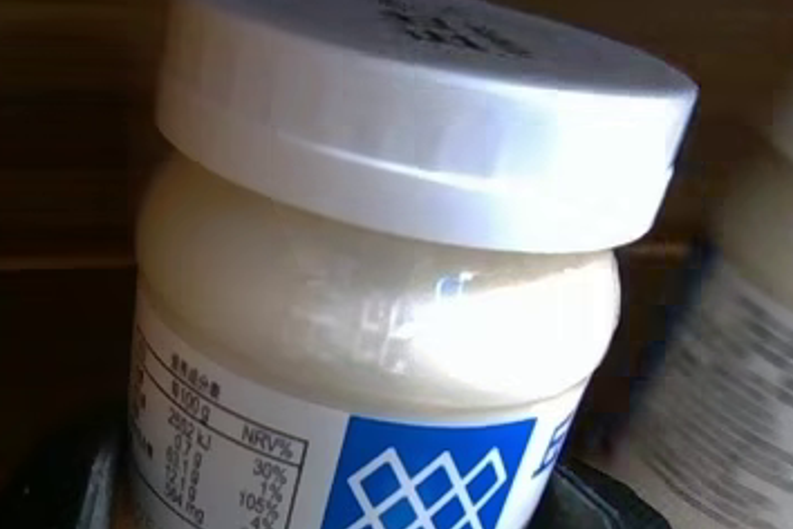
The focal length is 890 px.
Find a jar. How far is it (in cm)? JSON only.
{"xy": [402, 184], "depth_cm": 6.9}
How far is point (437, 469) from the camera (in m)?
0.082
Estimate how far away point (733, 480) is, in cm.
13.2
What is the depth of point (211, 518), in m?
0.089
